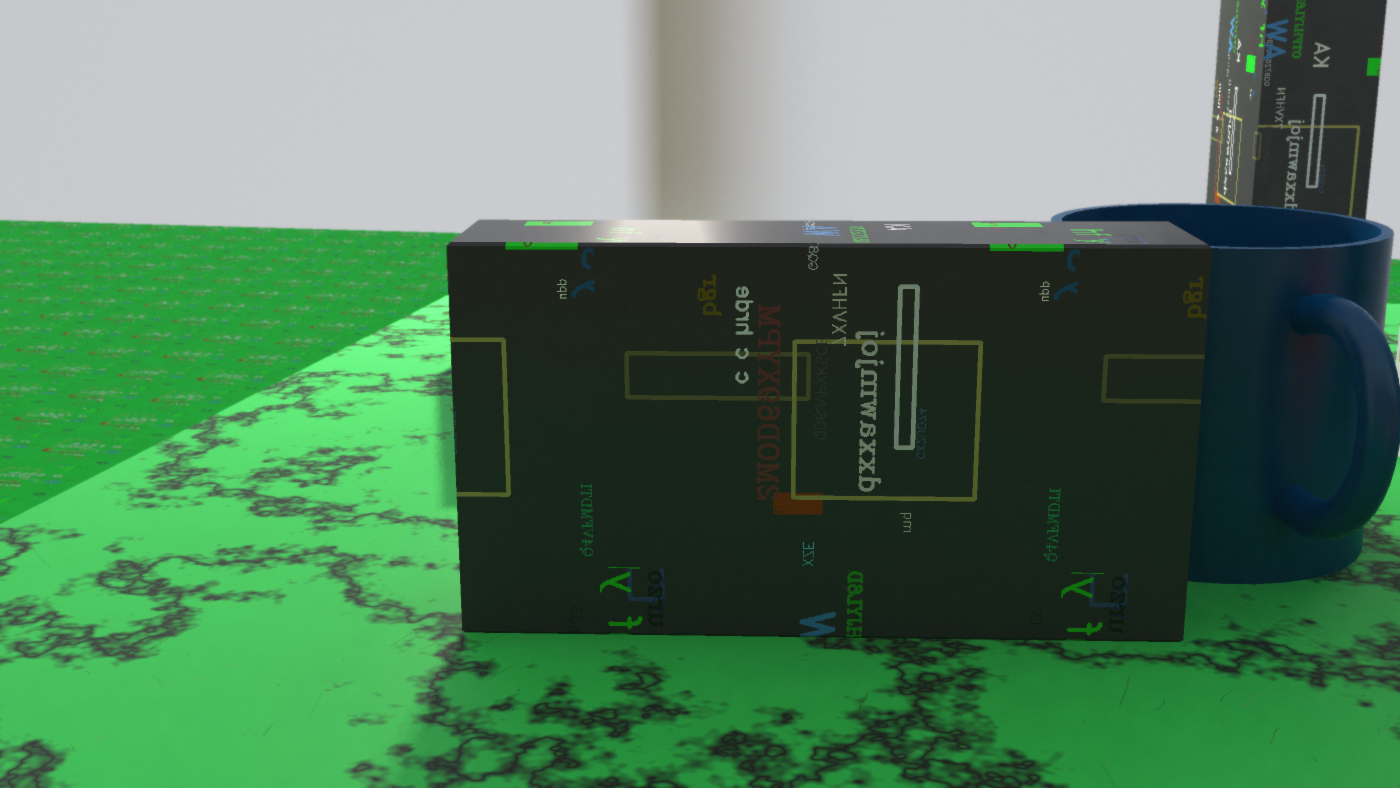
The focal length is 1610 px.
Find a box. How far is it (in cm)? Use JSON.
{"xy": [827, 427], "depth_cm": 37.4}
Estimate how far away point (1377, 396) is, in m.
0.375
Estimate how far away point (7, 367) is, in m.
3.456
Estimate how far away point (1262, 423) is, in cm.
41.1
